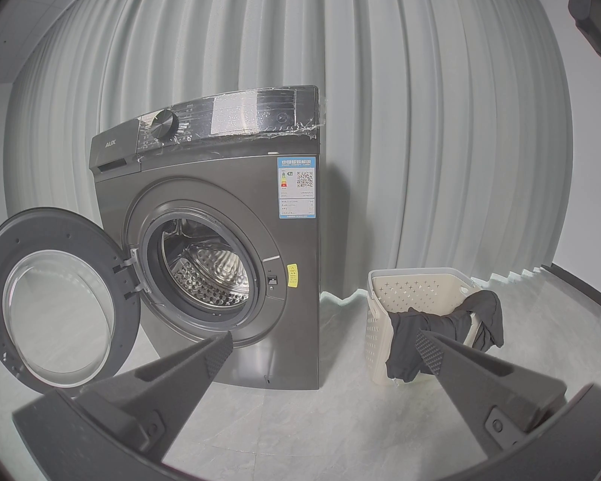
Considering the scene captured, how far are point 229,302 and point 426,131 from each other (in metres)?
1.11

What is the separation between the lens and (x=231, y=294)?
0.64 m

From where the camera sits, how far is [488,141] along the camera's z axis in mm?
696

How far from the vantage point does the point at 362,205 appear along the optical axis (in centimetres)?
91.4

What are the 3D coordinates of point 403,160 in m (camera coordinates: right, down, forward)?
(0.466, -0.369, 0.773)

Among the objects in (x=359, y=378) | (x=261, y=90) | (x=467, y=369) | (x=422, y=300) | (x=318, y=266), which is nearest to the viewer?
(x=467, y=369)

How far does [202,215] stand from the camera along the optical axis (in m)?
0.38

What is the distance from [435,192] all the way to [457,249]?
1.451 ft

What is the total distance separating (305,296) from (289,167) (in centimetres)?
26.9

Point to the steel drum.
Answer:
[209,272]

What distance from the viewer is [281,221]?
0.36 m

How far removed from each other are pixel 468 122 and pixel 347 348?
124.7 centimetres

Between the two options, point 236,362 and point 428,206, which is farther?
point 428,206

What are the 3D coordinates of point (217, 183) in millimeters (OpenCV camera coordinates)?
(-159, -106, 350)

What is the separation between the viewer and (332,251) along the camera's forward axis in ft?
3.24

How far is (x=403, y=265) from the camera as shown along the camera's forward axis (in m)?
1.01

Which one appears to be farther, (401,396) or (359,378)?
(359,378)

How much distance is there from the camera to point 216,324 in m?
0.48
